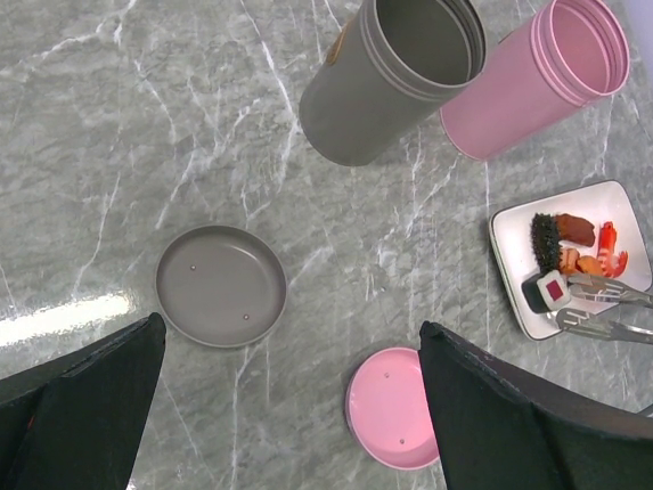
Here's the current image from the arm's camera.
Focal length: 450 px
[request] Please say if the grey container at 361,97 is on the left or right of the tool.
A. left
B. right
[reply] B. right
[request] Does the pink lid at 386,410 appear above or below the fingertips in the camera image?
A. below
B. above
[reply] A. below
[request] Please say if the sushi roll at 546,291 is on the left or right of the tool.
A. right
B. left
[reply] A. right
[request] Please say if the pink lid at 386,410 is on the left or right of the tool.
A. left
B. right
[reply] B. right
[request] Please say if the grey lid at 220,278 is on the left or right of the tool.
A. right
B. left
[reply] B. left
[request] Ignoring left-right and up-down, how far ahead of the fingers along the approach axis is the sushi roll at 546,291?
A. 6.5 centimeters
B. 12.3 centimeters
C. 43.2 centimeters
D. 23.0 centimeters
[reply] D. 23.0 centimeters
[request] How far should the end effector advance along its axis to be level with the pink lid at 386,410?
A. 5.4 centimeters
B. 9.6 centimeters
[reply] B. 9.6 centimeters
